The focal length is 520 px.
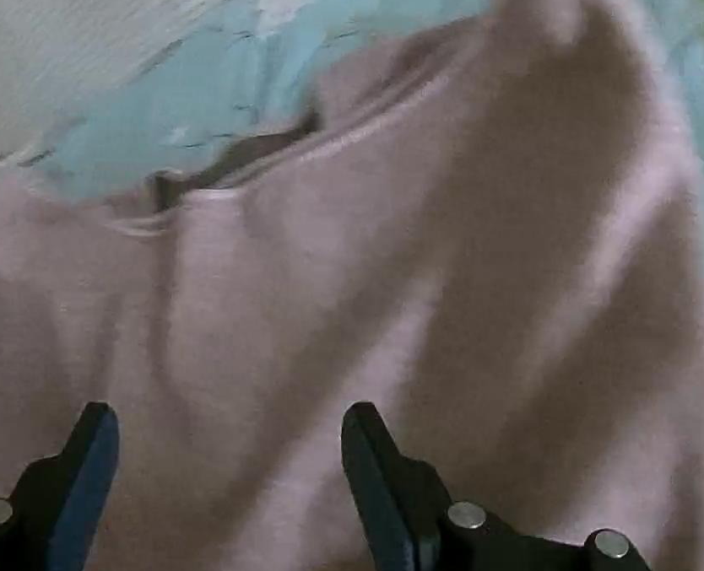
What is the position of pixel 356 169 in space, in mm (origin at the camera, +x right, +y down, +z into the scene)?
(3, -56, 249)

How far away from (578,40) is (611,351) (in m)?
0.117

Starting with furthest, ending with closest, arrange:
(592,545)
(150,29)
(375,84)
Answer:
(150,29) → (375,84) → (592,545)

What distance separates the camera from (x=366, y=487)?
0.099 metres

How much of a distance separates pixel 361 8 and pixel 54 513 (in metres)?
0.331

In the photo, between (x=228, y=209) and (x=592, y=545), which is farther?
(x=228, y=209)

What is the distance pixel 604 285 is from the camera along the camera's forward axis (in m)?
0.153

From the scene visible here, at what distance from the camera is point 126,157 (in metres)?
0.430

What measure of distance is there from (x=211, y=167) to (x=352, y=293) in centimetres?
17.0

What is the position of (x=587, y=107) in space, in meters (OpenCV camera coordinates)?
(0.092, -0.064, 0.173)

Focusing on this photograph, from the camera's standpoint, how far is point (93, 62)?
45.6cm

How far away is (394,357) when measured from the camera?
7.68 inches

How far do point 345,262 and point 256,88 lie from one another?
18.1 centimetres

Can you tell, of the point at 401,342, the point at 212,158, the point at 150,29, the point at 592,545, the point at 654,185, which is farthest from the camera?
the point at 150,29

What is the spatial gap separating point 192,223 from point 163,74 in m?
0.239

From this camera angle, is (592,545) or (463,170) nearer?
(592,545)

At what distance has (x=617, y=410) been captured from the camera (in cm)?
13.1

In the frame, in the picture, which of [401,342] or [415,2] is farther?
[415,2]

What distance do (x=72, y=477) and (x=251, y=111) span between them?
11.84 inches

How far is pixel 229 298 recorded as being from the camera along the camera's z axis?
0.256 m

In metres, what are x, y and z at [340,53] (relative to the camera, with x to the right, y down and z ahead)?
(-0.002, -0.146, 0.307)

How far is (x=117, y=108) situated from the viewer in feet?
1.573

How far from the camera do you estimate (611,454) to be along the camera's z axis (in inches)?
4.96
